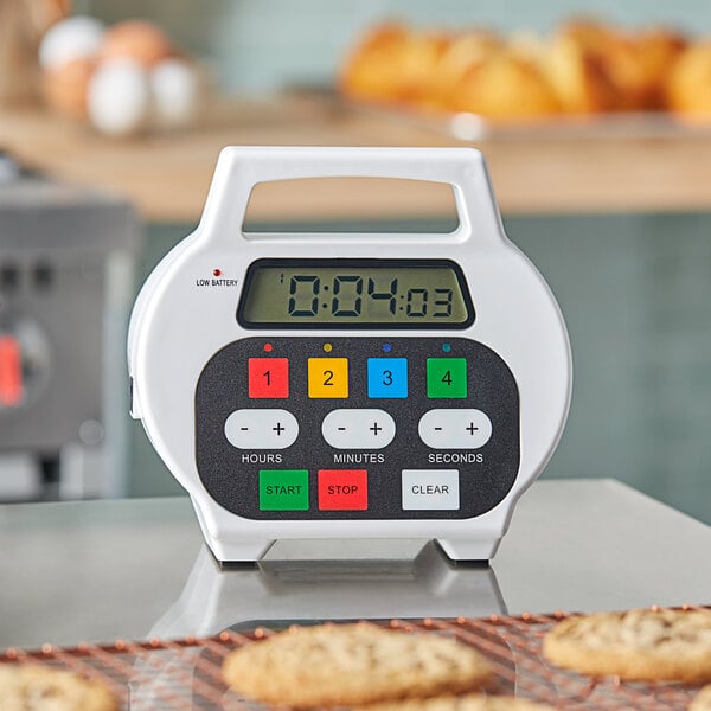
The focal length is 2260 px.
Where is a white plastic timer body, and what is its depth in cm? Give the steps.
Pixel: (213, 325)
Endpoints: (132, 332), (565, 332)
Size in the image = 565 - 132 = 433 px
Actual size: about 15.1 cm
Distance from the camera = focal length * actual size / size in the image = 2260 * 15.1 / 433 = 78.8 cm
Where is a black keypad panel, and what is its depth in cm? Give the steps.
Pixel: (357, 427)
Endpoints: (196, 427), (518, 429)
Size in the image = sqrt((518 - 196)^2 + (429 - 427)^2) = 322 px
Actual size: about 11.2 cm
Distance from the camera = focal length * actual size / size in the image = 2260 * 11.2 / 322 = 78.6 cm
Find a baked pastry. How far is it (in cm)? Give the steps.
Pixel: (351, 665)
Endpoints: (223, 670), (486, 663)
Size in the image = sqrt((486 - 223)^2 + (670 - 663)^2) = 263 px
Actual size: about 7.9 cm
Distance from the camera = focal length * actual size / size in the image = 2260 * 7.9 / 263 = 67.9 cm
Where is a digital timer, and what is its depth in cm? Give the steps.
Pixel: (348, 367)
Endpoints: (128, 346), (569, 385)
Size in the image = sqrt((569 - 128)^2 + (385 - 346)^2) = 443 px
Actual size: about 15.4 cm
Distance from the camera = focal length * actual size / size in the image = 2260 * 15.4 / 443 = 78.6 cm
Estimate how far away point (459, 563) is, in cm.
80.7
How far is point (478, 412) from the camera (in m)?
0.792
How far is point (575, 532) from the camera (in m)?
0.860
